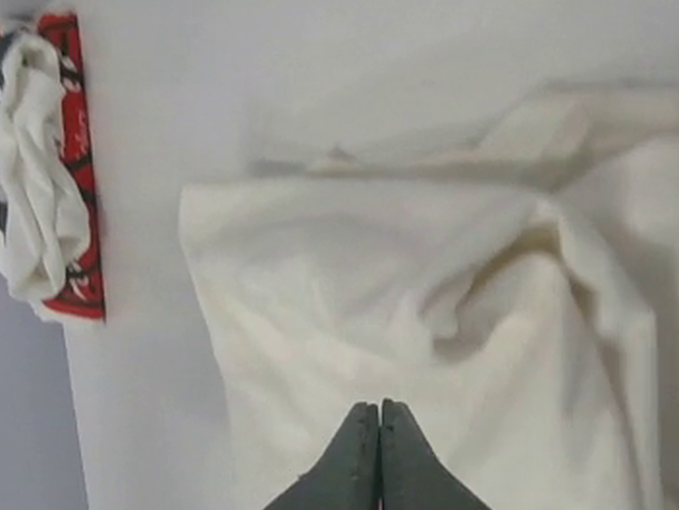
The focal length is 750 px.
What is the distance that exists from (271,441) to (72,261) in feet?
1.002

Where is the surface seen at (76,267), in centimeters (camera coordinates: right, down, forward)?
(-21.9, 1.2, 64.4)

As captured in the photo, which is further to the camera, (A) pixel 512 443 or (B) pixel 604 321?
(A) pixel 512 443

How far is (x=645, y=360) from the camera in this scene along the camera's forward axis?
0.221m

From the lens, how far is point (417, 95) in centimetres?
30.8

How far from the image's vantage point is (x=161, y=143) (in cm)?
52.5

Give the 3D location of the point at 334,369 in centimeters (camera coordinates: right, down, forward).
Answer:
(-0.2, 5.4, 35.0)

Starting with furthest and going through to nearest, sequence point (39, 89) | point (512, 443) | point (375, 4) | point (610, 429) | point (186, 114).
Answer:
point (39, 89)
point (186, 114)
point (375, 4)
point (512, 443)
point (610, 429)

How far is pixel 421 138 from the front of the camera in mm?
307

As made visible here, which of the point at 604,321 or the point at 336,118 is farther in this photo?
the point at 336,118

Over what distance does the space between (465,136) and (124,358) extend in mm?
449

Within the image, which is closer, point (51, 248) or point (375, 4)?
point (375, 4)

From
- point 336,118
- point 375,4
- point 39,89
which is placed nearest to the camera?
point 375,4

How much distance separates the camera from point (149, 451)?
62.7cm

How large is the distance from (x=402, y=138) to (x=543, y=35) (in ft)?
0.260

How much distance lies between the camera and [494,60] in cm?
27.3

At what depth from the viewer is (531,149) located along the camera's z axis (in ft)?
0.833

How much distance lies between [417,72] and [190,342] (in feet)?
0.949

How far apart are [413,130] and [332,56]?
66mm

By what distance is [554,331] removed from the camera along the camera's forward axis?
0.233 meters

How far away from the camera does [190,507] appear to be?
0.564 meters

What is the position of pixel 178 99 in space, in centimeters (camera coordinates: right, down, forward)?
(-10.1, -9.7, 49.6)

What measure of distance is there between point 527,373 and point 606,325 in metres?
0.036
